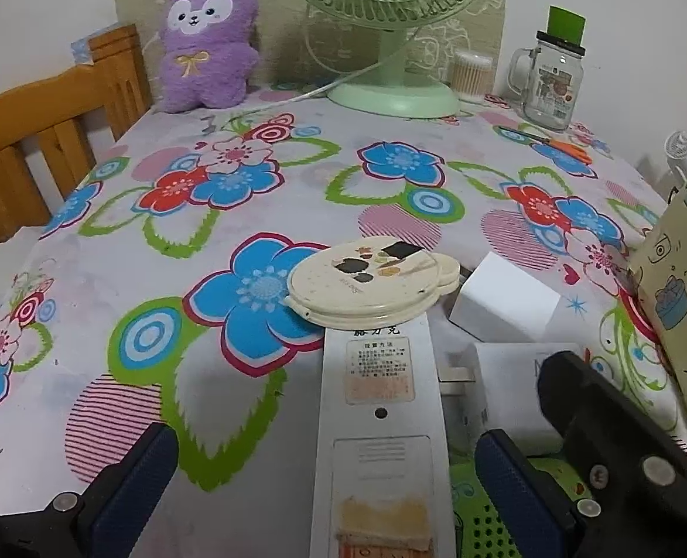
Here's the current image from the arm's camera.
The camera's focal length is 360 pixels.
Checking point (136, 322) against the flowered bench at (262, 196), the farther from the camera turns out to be the flowered bench at (262, 196).
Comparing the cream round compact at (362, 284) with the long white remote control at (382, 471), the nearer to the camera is the long white remote control.
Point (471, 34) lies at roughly 17.7 inches from the camera.
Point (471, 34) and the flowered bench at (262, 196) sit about 18.5 inches from each other.
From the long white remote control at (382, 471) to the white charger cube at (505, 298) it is 3.9 inches.
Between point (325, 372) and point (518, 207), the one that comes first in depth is point (325, 372).
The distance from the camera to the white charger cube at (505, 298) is 6.2 inches.
